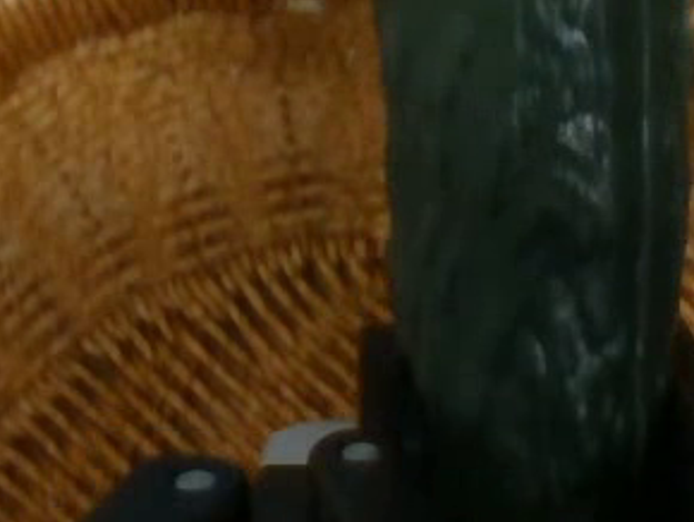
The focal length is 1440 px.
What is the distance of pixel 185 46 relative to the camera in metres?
0.266

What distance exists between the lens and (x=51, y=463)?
0.900 ft

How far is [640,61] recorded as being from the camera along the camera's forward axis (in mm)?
146

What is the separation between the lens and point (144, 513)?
0.454 feet

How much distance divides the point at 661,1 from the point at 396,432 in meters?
0.052

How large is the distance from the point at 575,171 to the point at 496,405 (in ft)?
0.088

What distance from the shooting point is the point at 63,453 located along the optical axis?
274mm

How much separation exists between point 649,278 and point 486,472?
2.7 cm

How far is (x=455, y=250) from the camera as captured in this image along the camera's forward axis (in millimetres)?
152

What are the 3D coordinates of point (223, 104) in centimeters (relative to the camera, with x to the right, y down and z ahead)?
(-2.3, -2.9, 26.7)

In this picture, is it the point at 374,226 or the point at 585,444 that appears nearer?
the point at 585,444

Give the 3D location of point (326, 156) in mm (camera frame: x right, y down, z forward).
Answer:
(-4, -19, 268)

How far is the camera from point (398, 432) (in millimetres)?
156

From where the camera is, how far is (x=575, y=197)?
0.147m

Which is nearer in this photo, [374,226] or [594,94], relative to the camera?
[594,94]

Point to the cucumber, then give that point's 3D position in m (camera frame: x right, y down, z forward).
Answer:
(527, 99), at (0.018, -0.016, 0.144)

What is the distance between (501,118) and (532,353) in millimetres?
25
